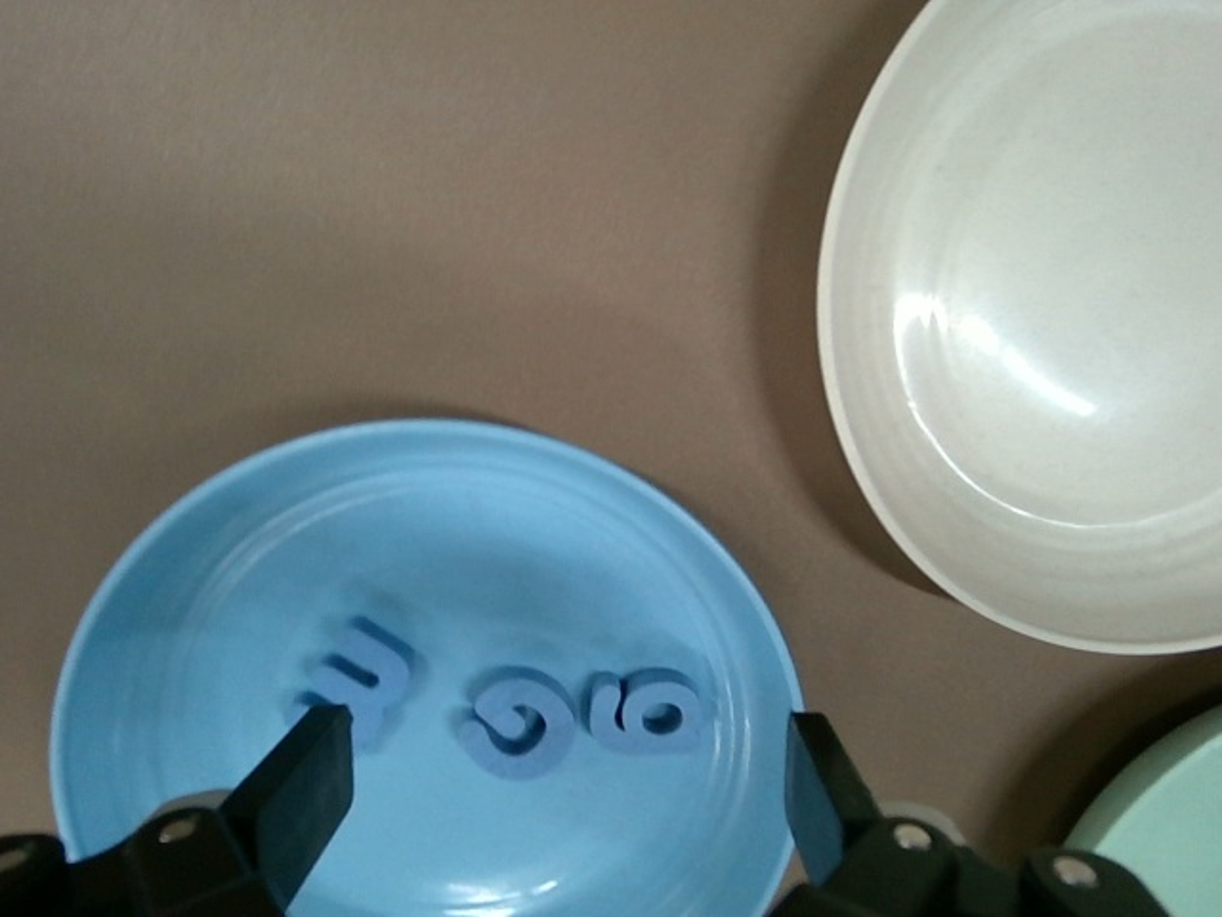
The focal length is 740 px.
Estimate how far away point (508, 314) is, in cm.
19.9
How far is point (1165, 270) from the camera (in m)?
0.20
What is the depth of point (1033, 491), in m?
0.21
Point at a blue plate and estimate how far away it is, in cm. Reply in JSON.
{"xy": [405, 564], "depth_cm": 20.5}
